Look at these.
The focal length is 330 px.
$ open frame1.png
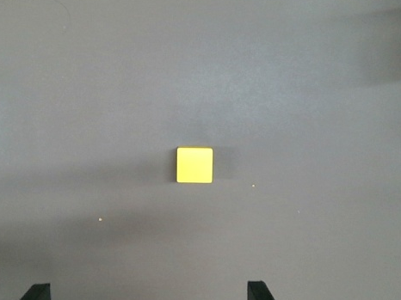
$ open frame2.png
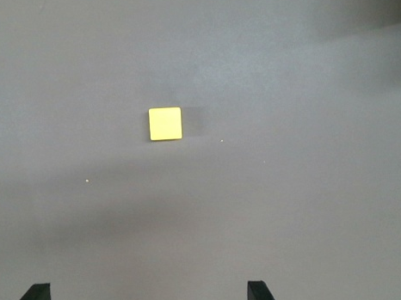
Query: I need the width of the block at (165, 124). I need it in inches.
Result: Best guess: 2.0 in.
